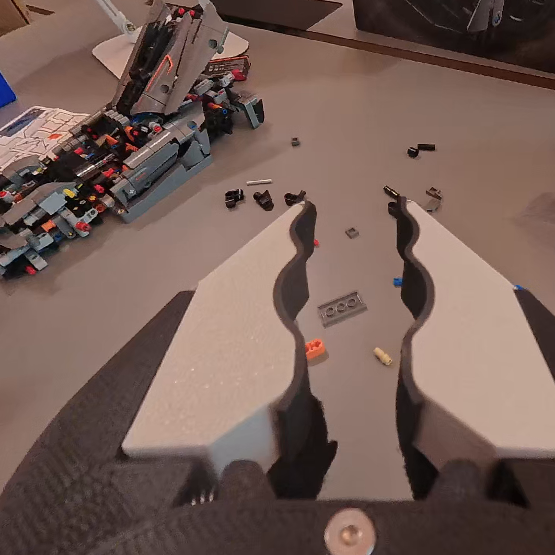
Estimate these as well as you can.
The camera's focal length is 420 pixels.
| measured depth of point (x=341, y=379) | 0.26 m |
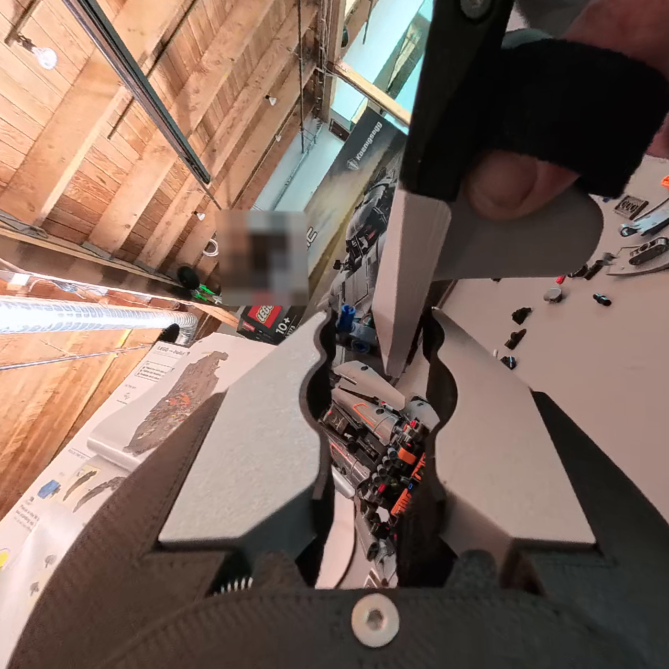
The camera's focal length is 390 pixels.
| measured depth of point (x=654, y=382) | 0.18 m |
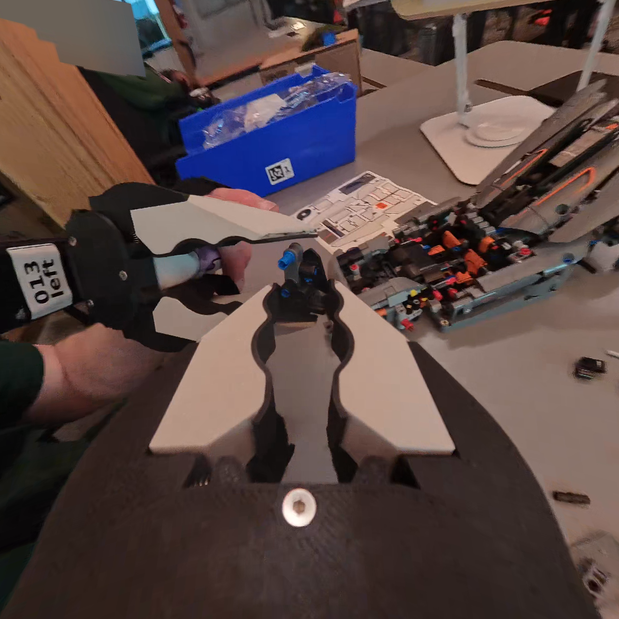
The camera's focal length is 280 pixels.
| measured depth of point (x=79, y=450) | 0.32 m |
